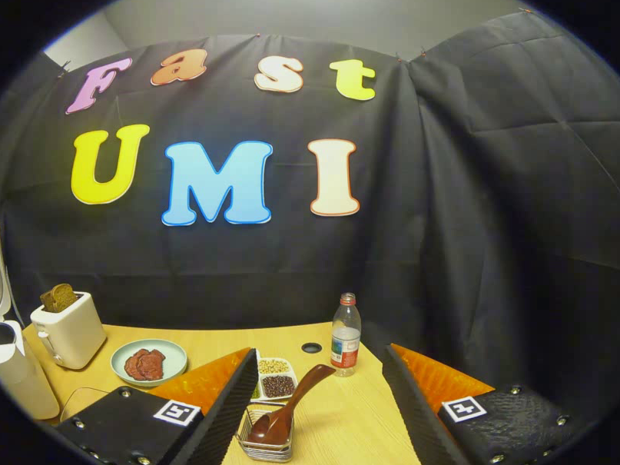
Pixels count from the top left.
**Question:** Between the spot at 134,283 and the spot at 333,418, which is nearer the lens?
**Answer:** The spot at 333,418.

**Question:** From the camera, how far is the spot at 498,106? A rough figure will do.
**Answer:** About 502 mm.

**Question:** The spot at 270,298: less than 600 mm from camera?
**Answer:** No.

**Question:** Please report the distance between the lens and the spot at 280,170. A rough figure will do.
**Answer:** About 774 mm.

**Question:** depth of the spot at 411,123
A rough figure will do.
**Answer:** About 807 mm.

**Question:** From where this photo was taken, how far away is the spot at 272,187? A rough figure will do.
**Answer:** About 768 mm.

